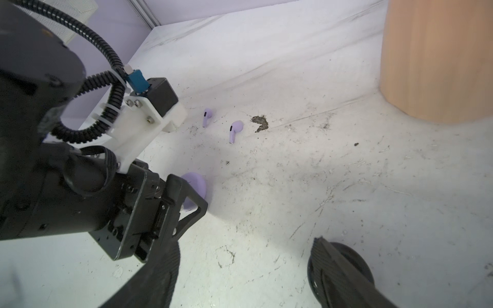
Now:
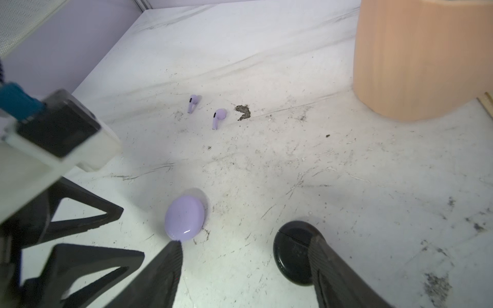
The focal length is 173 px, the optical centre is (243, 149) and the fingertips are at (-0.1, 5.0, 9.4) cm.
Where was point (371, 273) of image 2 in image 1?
[427, 303]
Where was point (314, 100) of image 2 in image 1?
[337, 106]
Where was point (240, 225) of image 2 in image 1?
[267, 247]
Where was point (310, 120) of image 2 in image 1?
[334, 128]
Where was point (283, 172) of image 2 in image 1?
[310, 186]
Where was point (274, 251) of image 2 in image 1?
[309, 276]
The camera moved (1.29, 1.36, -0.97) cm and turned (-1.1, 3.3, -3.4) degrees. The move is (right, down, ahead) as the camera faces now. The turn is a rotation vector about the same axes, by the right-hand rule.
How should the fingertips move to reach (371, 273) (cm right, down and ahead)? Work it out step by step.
In image 1: (427, 303)
Lens distortion: small
Corrected for the turn = (427, 303) rotated by (1.1, -3.3, 3.4) degrees = (396, 299)
Shift in y = 299 - 273 = 26 px
Pixels from centre = 299 - 149 = 150 px
Depth = (focal length * move down - pixels from centre * move ahead) / shift = (173 * 1.36 - 150 * (-0.97)) / 26 = (235.28 - (-145.5)) / 26 = 380.78 / 26 = 14.6 cm
Right of the camera: about 10.9 cm
Down from the camera: about 9.8 cm
From the fingertips = (right, down, depth) - fingertips = (10.9, 9.8, 14.6) - (-0.1, 5.0, 9.4) = (11.0, 4.8, 5.2) cm
Between the fingers? no
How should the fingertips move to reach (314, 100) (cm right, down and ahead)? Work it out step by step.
In image 1: (337, 106)
Lens distortion: small
Corrected for the turn = (337, 106) rotated by (1.1, -3.3, 3.4) degrees = (327, 109)
Shift in x = 327 - 314 = 13 px
Pixels from centre = 327 - 243 = 84 px
Depth = (focal length * move right - pixels from centre * move ahead) / shift = (173 * 1.29 - 84 * (-0.97)) / 13 = (223.17 - (-81.48)) / 13 = 304.65 / 13 = 23.4 cm
Right of the camera: about 9.6 cm
Down from the camera: about -6.1 cm
From the fingertips = (right, down, depth) - fingertips = (9.6, -6.1, 23.4) - (-0.1, 5.0, 9.4) = (9.7, -11.1, 14.0) cm
Between the fingers? no
